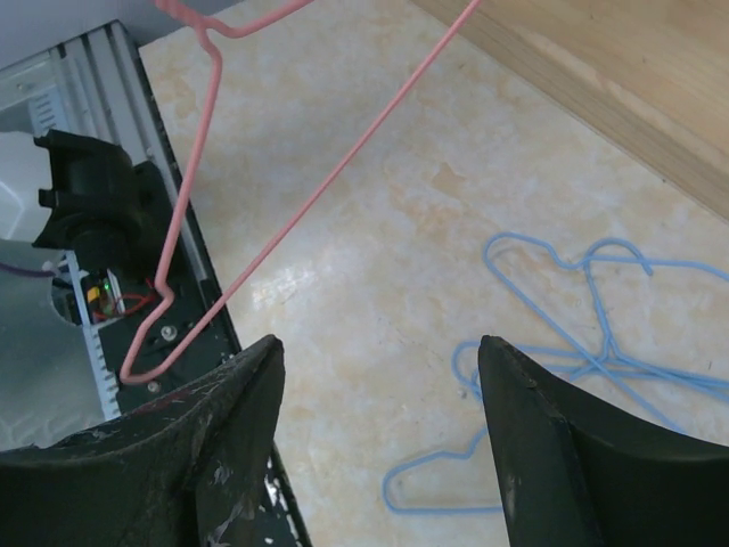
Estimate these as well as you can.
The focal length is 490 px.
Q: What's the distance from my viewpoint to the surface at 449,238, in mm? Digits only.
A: 459
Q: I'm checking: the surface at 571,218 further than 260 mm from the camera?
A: yes
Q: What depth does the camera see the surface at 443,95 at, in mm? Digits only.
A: 507
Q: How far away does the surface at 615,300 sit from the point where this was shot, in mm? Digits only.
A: 416
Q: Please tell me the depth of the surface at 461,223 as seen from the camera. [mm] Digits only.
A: 461
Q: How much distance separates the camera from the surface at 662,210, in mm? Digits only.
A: 433
